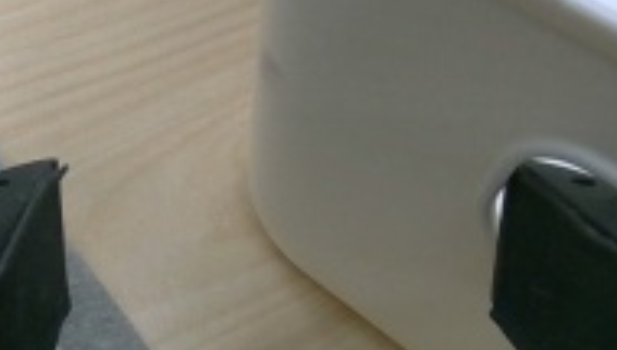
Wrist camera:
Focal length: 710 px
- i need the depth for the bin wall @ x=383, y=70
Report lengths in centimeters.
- 9.7cm
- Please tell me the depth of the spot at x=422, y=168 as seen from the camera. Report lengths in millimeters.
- 103mm
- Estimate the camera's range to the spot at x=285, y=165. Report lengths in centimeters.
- 13.6cm
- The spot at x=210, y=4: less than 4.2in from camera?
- no
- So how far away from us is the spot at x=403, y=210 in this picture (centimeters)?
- 11.5cm
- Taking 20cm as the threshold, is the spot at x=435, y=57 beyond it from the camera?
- no
